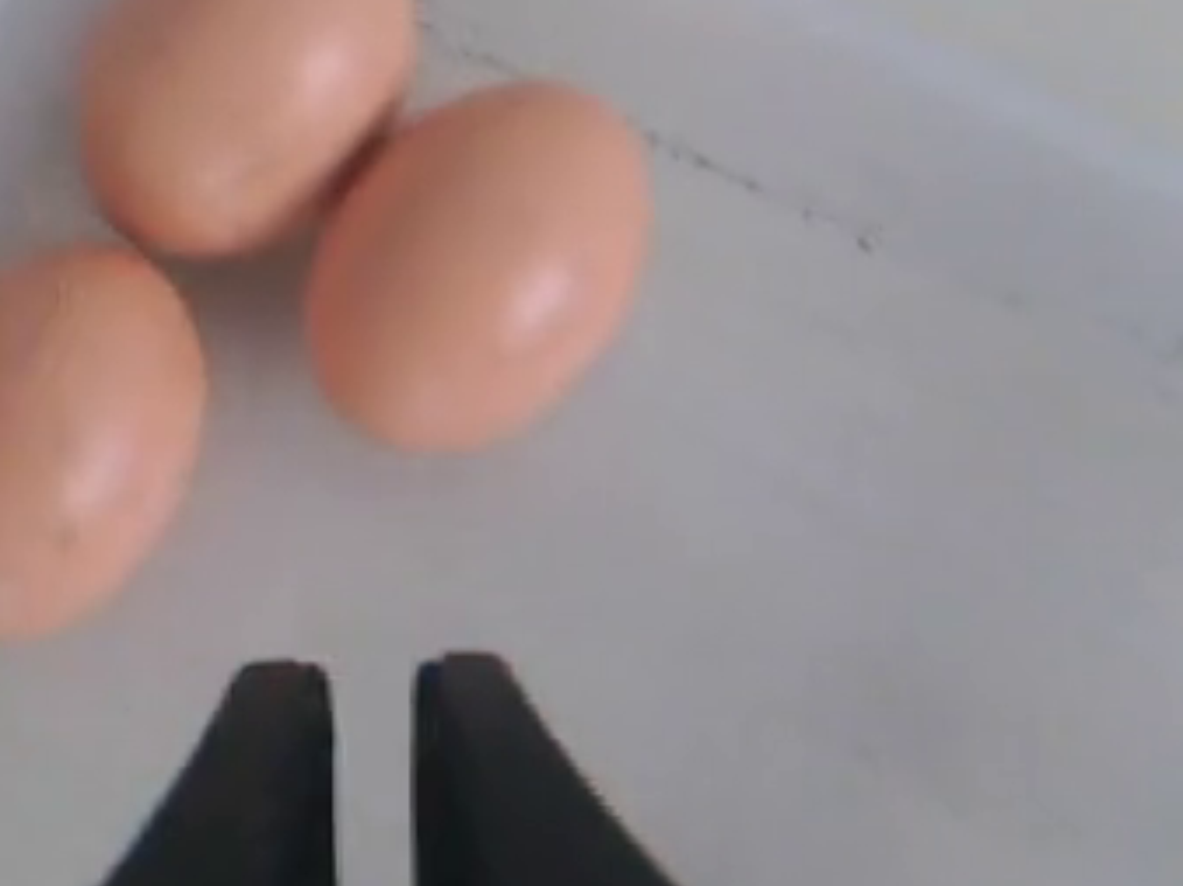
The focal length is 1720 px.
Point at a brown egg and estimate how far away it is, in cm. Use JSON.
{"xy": [47, 425], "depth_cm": 23.2}
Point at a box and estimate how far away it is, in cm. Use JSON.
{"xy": [978, 576], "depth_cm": 26.9}
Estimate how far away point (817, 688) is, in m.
0.27
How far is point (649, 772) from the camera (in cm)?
26.4
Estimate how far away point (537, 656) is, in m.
0.27
